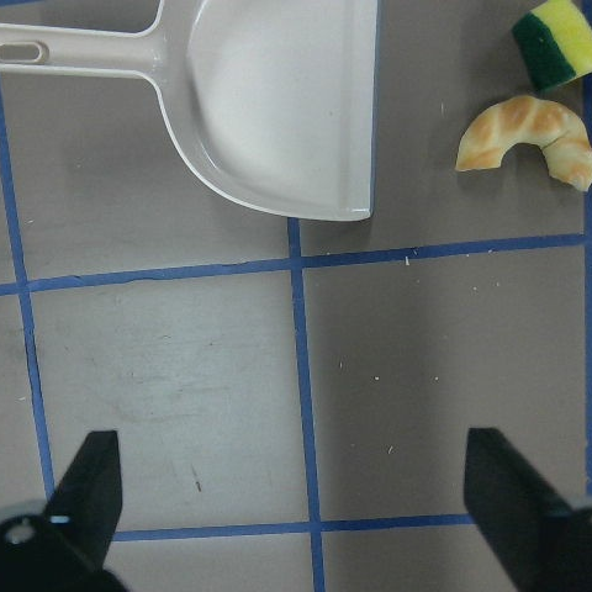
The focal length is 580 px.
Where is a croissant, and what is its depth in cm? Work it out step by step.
Position in the image: (519, 120)
Edge pixels: (467, 129), (590, 148)
Size in pixels = √((590 - 467)² + (148 - 129)²) = 124 px
Physical size ≈ 9.2 cm
Depth = focal length · physical size / size in pixels = 580 · 9.2 / 124 = 43.0 cm
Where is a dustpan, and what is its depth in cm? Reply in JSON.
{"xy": [262, 83], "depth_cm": 46.4}
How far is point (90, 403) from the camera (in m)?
0.513
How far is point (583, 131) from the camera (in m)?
0.437
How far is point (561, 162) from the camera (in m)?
0.438
